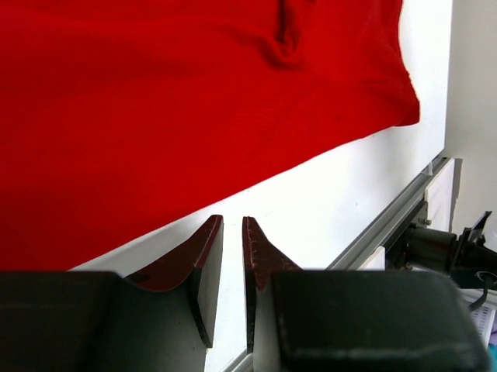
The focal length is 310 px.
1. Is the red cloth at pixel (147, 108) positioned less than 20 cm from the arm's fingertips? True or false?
true
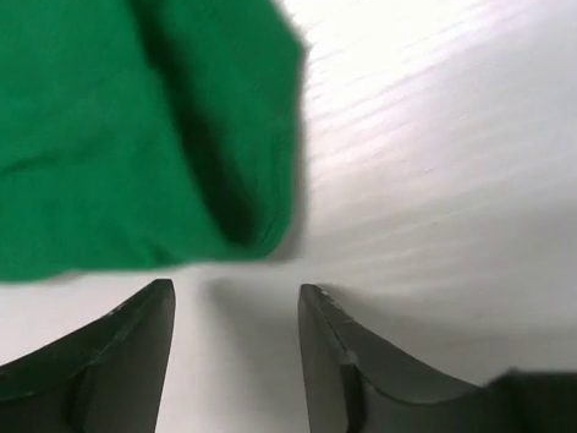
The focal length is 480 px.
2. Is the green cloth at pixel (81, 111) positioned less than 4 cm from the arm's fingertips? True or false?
false
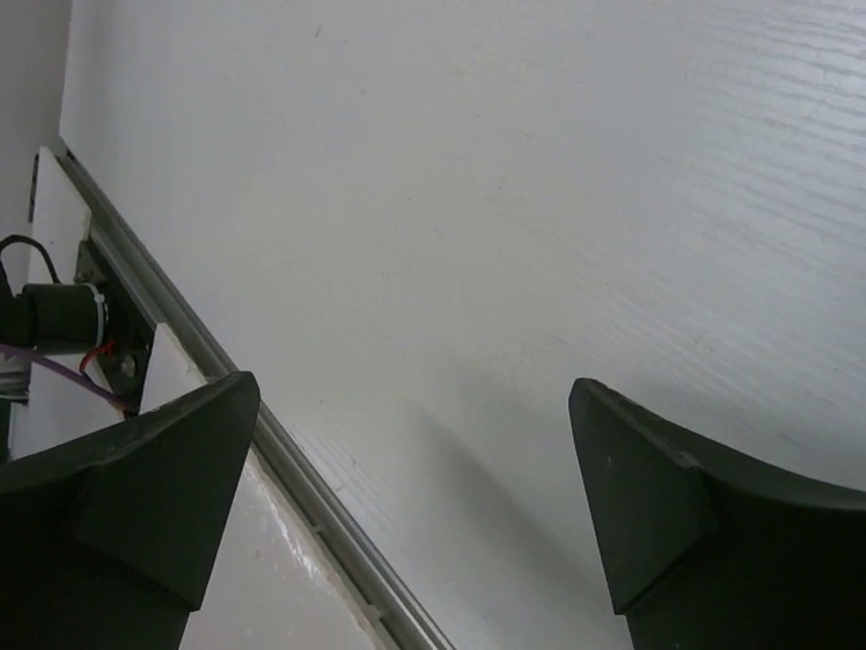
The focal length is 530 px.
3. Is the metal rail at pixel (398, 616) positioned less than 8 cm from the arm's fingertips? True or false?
false
